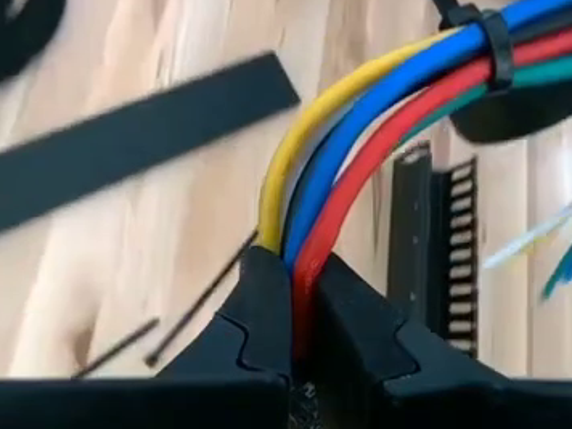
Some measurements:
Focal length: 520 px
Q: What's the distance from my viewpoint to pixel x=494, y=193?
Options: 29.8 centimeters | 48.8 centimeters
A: 48.8 centimeters
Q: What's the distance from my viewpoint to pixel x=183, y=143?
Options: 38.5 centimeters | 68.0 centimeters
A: 38.5 centimeters
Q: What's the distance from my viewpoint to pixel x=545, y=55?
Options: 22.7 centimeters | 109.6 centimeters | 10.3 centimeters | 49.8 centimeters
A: 10.3 centimeters
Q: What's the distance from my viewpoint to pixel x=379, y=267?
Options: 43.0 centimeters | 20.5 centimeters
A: 43.0 centimeters
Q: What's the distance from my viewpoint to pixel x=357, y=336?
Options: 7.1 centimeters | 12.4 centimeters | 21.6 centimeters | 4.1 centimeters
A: 7.1 centimeters
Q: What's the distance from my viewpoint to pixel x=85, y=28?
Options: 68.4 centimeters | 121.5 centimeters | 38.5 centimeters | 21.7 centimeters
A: 38.5 centimeters
